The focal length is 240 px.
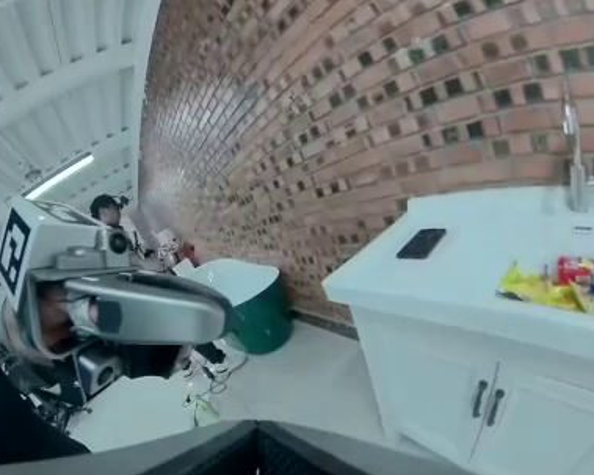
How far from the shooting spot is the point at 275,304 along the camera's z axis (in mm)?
1554

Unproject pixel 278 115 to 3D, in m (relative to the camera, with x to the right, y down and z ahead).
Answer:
(-0.071, -0.556, 1.076)

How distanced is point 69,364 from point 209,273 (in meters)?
2.04

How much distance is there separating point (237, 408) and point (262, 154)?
4.876 ft

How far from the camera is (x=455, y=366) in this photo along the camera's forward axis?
395 mm

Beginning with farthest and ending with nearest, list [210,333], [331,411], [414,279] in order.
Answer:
[331,411] > [414,279] > [210,333]

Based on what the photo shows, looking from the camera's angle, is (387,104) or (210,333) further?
(387,104)

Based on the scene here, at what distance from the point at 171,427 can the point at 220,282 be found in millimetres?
1218

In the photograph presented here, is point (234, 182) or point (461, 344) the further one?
point (234, 182)

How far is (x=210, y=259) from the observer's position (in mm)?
2937

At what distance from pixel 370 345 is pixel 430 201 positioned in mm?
489

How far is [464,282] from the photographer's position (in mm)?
385

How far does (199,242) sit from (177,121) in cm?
157.9

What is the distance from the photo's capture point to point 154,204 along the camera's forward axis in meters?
3.80

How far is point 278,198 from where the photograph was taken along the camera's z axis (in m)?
1.37

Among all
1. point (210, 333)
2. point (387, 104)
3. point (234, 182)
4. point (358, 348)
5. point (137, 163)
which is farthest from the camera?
point (137, 163)

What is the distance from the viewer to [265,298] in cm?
149.7

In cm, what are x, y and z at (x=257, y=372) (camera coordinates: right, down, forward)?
(-25.2, 91.3, 142.2)

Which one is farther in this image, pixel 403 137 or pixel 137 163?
pixel 137 163

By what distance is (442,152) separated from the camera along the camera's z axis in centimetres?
69.0

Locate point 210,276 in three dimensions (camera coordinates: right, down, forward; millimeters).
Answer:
(-764, 329, 1999)

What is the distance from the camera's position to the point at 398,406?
59.1 centimetres

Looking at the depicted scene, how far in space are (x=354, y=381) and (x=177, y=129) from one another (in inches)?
86.69
